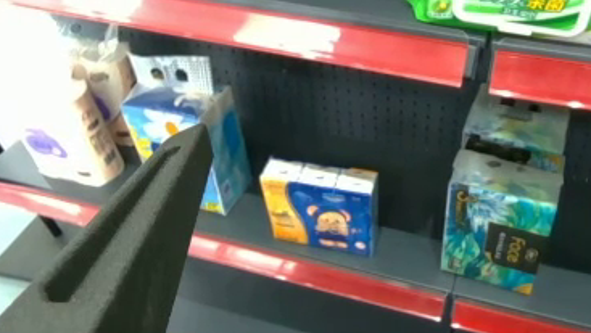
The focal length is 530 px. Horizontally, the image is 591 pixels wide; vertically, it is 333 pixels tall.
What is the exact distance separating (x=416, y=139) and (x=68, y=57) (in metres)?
0.56

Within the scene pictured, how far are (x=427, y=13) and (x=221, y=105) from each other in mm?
374

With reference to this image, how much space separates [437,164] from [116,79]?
0.54 meters

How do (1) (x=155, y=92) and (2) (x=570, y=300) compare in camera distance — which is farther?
(1) (x=155, y=92)

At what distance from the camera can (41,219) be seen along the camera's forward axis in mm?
1466

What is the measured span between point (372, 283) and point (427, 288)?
77mm

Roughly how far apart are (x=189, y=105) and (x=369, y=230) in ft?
0.99

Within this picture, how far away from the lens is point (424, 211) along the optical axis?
0.81m

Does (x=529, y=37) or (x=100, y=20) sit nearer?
(x=529, y=37)

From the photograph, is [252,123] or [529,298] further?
[252,123]

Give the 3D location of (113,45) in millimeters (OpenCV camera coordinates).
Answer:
(-283, -192, 896)

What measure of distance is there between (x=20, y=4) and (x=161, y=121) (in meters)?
0.21

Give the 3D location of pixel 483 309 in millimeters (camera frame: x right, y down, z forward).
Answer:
(256, 195, 687)

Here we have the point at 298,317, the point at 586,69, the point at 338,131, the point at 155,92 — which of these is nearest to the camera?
the point at 586,69

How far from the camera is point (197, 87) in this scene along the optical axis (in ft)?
2.51

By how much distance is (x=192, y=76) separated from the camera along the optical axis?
0.76m

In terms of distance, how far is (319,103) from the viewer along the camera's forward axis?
0.93 m

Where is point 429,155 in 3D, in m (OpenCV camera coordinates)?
(0.231, -0.019, 0.882)

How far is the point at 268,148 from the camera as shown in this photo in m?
0.95

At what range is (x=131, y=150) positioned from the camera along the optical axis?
3.119 feet

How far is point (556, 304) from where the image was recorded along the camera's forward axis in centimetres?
67.2

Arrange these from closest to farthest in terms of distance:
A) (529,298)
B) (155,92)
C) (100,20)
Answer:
(100,20)
(529,298)
(155,92)

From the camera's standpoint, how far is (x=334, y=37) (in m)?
0.50
